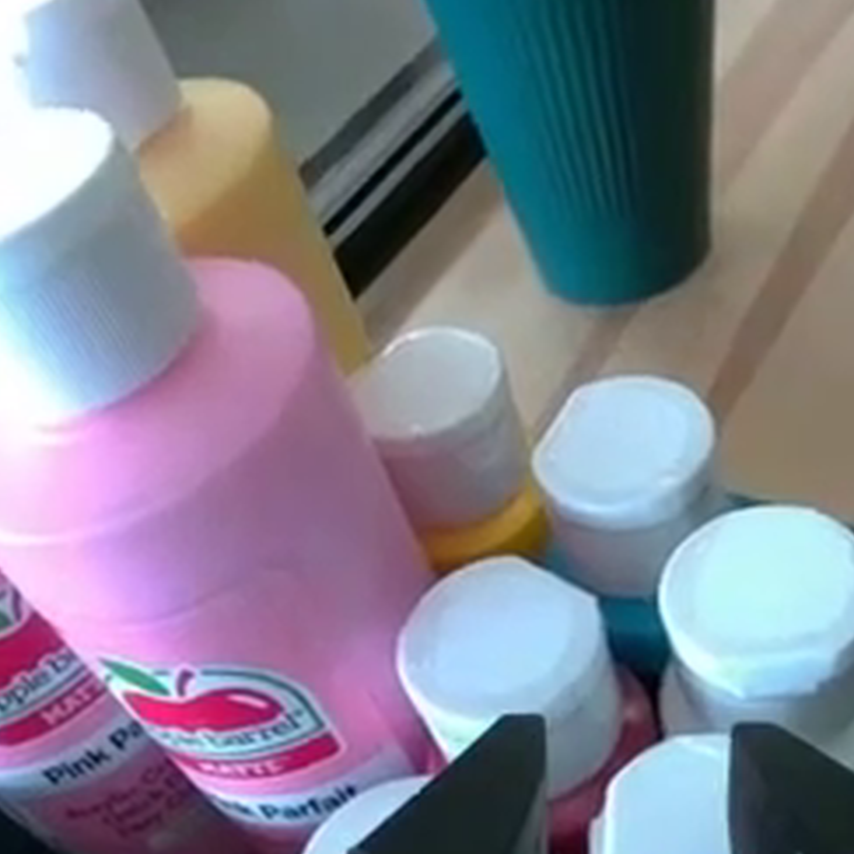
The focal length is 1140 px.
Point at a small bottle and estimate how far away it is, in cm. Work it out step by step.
Location: (155, 463)
Edge pixels: (29, 595), (317, 334)
Apparent span = √((317 - 29)² + (595 - 334)²) = 389 px
True span ≈ 4.5 cm
Depth = focal length × true span / apparent span = 1140 × 4.5 / 389 = 13.2 cm
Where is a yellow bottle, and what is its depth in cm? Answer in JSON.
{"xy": [47, 40], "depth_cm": 14.8}
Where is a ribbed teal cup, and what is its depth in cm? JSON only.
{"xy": [575, 36], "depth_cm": 27.2}
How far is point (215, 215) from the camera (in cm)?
16.3
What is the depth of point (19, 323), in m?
0.115
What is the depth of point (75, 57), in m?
0.151
